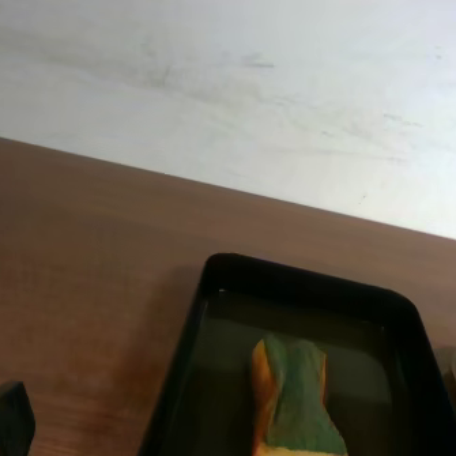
Centering the tool tip on the narrow black tray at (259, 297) calls for a sideways translation of 0.005m right.
The narrow black tray is at a depth of 0.404m.
